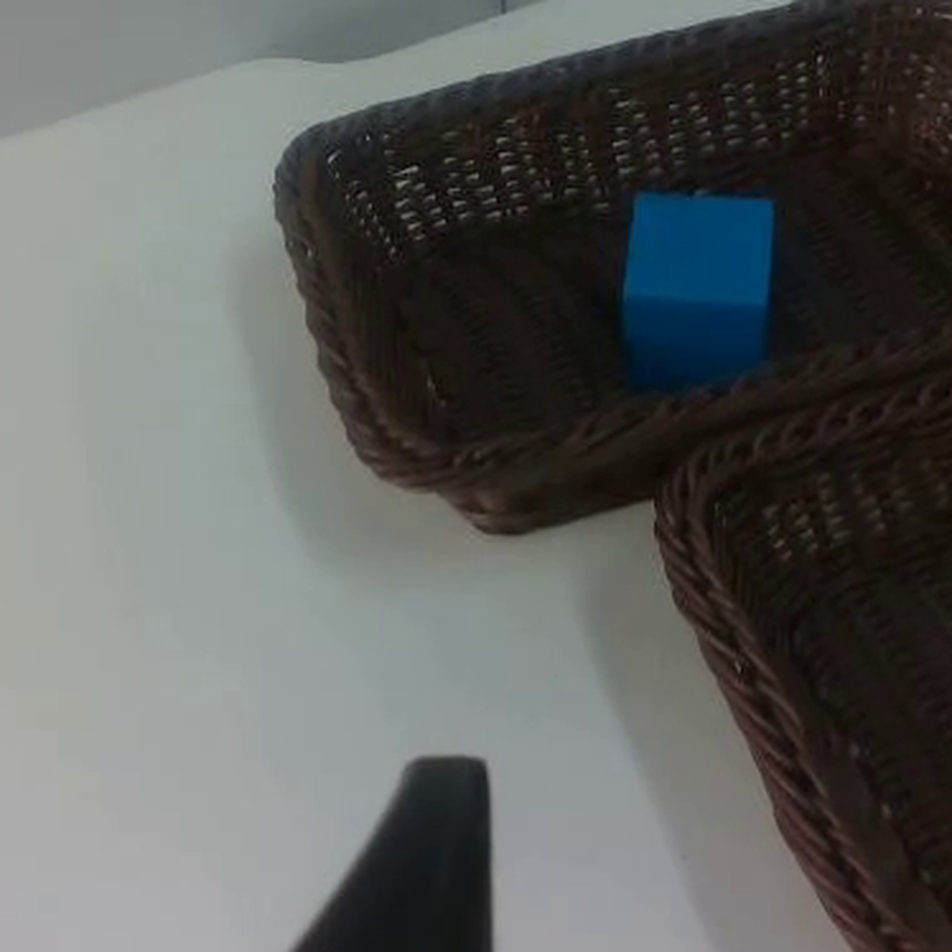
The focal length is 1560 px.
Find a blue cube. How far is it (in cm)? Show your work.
Pixel: (696, 309)
Endpoints: (624, 289), (766, 297)
Size in the image = √((766 − 624)² + (297 − 289)²) = 142 px
True size ≈ 4.8 cm
Distance from the camera = focal length × true size ÷ size in the image = 1560 × 4.8 ÷ 142 = 52.7 cm
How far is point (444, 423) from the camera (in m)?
0.562
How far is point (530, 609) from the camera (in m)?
0.527
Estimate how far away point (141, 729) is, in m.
0.508
